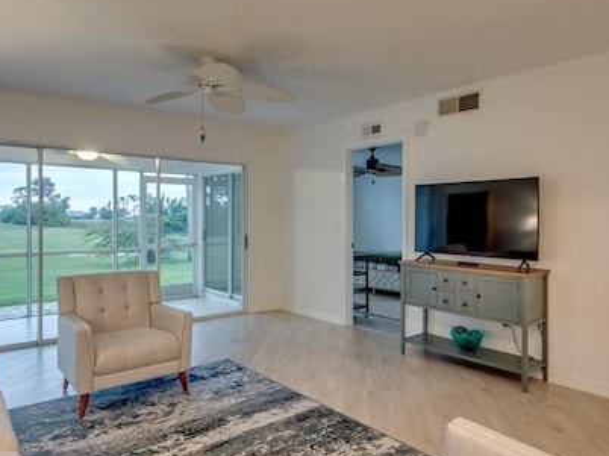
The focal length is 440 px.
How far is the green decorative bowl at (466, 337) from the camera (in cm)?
387.7
